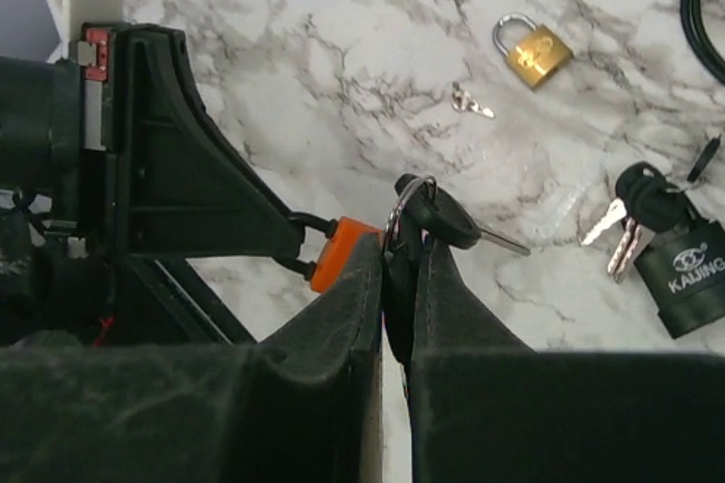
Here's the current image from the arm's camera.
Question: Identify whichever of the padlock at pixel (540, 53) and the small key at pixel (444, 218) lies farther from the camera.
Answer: That would be the padlock.

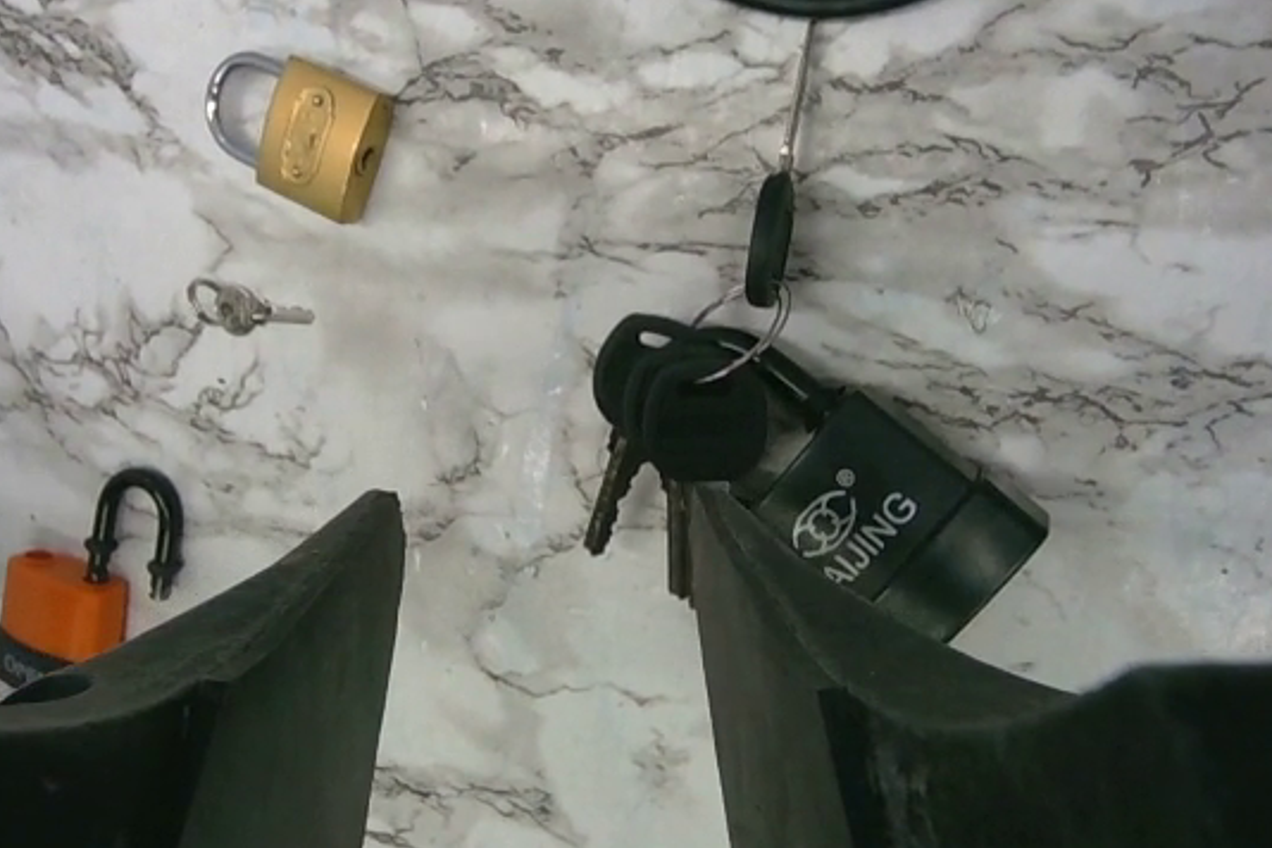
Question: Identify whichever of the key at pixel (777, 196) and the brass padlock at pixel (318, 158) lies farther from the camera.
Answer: That would be the brass padlock.

